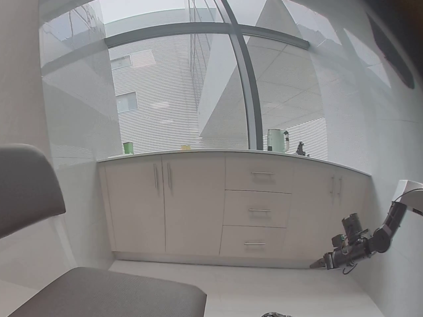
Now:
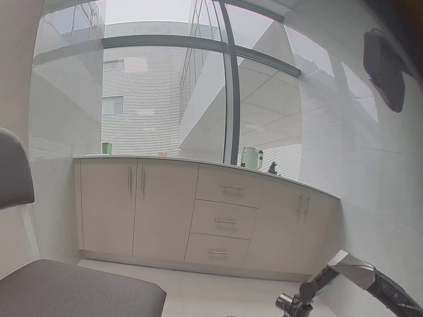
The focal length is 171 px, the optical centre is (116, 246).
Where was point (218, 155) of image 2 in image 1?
[243, 141]
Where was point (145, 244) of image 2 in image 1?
[177, 241]
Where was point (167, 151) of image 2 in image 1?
[189, 142]
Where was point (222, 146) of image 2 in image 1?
[245, 130]
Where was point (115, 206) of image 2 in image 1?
[144, 205]
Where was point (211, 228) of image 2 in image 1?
[245, 218]
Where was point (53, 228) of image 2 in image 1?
[85, 233]
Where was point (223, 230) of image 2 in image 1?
[257, 220]
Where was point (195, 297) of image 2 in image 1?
[233, 292]
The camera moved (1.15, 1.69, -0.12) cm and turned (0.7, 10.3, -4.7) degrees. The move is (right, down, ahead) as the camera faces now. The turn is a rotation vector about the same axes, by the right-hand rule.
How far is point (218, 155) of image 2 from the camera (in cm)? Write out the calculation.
Match in image 1: (243, 141)
Lens distortion: too large to triangulate
Depth ~ 129.1 cm
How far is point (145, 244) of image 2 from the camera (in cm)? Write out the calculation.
Match in image 1: (177, 241)
Lens distortion: small
Without the rotation = (177, 241) rotated by (-0.7, -10.3, 4.7) degrees = (144, 247)
Disparity in y = 247 - 244 = 3 px, too small to triangulate
Depth ~ 118.7 cm
